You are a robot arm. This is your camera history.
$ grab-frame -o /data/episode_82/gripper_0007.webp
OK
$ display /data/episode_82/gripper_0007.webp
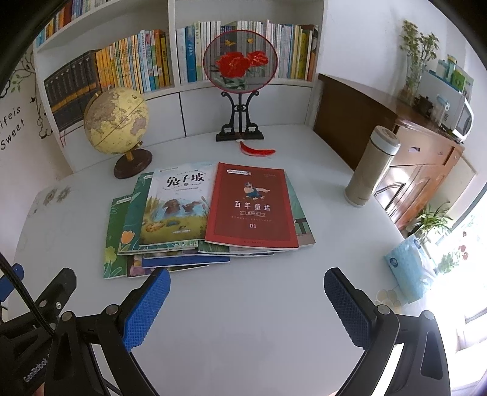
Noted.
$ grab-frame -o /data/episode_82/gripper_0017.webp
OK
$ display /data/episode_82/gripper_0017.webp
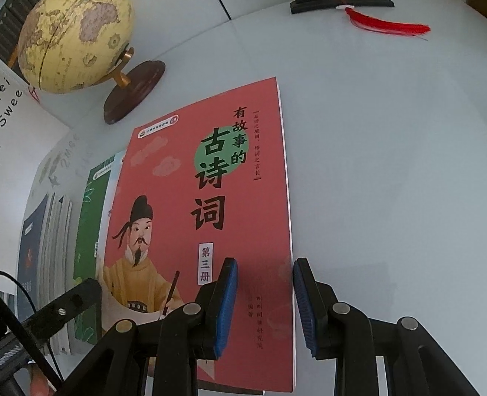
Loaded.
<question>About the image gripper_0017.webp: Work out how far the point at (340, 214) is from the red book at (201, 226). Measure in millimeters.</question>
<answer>~88 millimeters</answer>
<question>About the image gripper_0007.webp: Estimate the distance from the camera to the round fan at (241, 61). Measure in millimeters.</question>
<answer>Close to 384 millimeters.</answer>
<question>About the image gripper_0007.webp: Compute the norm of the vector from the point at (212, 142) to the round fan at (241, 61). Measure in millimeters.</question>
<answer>Looks like 279 millimeters.</answer>
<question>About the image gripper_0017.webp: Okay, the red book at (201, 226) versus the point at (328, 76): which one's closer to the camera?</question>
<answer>The red book at (201, 226) is closer to the camera.</answer>
